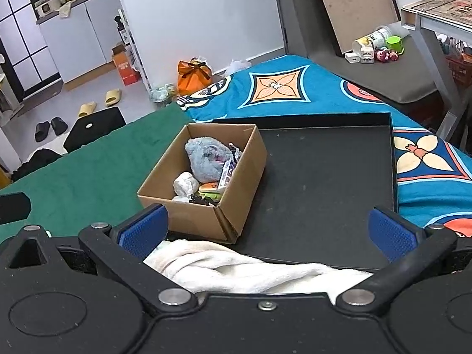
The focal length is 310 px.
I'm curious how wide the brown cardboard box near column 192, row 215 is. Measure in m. Approx. 0.175 metres.
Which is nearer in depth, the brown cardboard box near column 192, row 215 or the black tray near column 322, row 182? The brown cardboard box.
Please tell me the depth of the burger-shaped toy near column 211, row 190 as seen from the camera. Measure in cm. Approx. 50.8 centimetres.
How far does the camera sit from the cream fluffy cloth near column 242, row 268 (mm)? Approx. 385 millimetres.
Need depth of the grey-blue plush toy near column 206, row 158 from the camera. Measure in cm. Approx. 53.6 centimetres.
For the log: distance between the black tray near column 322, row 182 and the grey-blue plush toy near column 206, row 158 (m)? Approx. 0.204 metres.
